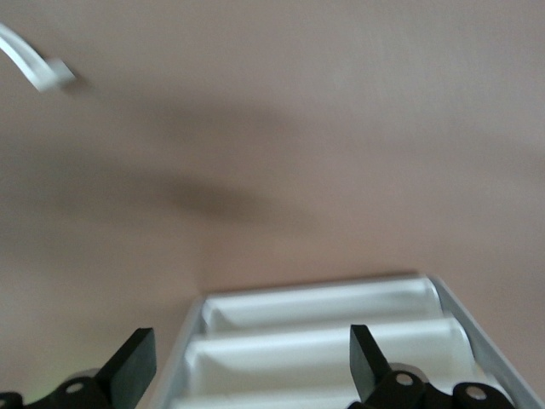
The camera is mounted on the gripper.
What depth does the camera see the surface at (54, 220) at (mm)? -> 362 mm
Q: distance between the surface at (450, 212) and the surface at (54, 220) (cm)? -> 43.2 cm
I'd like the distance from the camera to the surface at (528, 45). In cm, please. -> 29.1 cm
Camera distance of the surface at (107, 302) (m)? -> 0.402 m
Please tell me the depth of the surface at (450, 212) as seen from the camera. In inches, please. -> 13.8 in
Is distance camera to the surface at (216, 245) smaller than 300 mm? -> No
